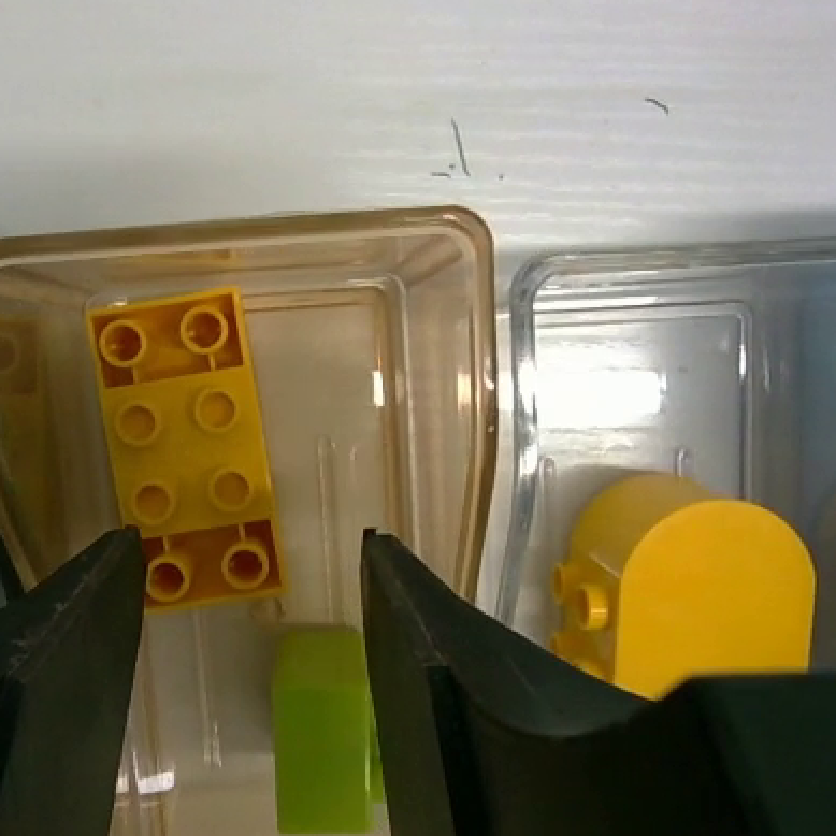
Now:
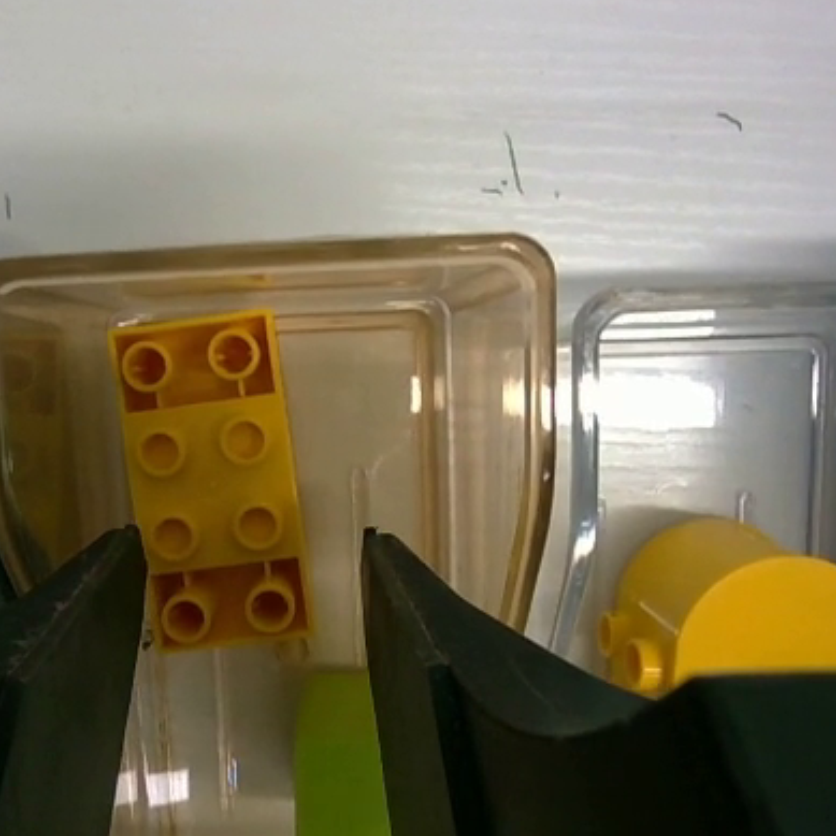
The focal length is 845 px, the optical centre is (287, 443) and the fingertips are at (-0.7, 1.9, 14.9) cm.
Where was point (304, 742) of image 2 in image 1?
[280, 696]
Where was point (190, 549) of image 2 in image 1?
[168, 513]
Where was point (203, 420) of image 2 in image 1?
[177, 392]
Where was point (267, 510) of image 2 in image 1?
[239, 475]
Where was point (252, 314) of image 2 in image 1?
[220, 292]
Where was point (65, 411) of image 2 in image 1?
[46, 390]
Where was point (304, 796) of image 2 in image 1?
[282, 750]
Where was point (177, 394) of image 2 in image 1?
[152, 369]
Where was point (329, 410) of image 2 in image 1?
[294, 381]
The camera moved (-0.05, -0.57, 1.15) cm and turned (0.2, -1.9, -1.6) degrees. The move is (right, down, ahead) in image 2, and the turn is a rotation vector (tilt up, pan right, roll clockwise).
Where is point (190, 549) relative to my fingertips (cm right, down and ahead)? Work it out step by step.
Match in image 1: (168, 513)
Lens distortion: small
With the camera's turn undone = (168, 513) rotated by (-0.2, 1.9, 1.6) degrees = (194, 513)
Parallax in y = 513 − 549 = -36 px
Pixels from centre = 513 − 443 = 70 px
Depth = (focal length × move down − pixels from centre × move ahead) ÷ parallax = (845 × (-0.57) − 70 × 1.15) ÷ (-36) = (-481.65 − 80.5) ÷ (-36) = -562.15 ÷ (-36) = 15.6 cm
Right of the camera = (x − centre x) × depth ÷ focal length = (190 − 287) × 15.6 ÷ 845 = -1.8 cm
Down from the camera = (y − centre y) × depth ÷ focal length = (549 − 443) × 15.6 ÷ 845 = 2.0 cm
From the fingertips = (right, down, depth) − fingertips = (-1.8, 2.0, 15.6) − (-0.7, 1.9, 14.9) = (-1.1, 0.1, 0.7) cm
Between the fingers? yes
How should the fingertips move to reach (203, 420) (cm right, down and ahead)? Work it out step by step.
Match in image 1: (177, 392)
Lens distortion: small
With the camera's turn undone = (177, 392) rotated by (-0.2, 1.9, 1.6) degrees = (207, 392)
Parallax in y = 392 − 420 = -28 px
Pixels from centre = 392 − 443 = -51 px
Depth = (focal length × move down − pixels from centre × move ahead) ÷ parallax = (845 × (-0.57) − (-51) × 1.15) ÷ (-28) = (-481.65 − (-58.65)) ÷ (-28) = -423 ÷ (-28) = 15.1 cm
Right of the camera = (x − centre x) × depth ÷ focal length = (203 − 287) × 15.1 ÷ 845 = -1.5 cm
Down from the camera = (y − centre y) × depth ÷ focal length = (420 − 443) × 15.1 ÷ 845 = -0.4 cm
From the fingertips = (right, down, depth) − fingertips = (-1.5, -0.4, 15.1) − (-0.7, 1.9, 14.9) = (-0.8, -2.3, 0.2) cm
Between the fingers? no
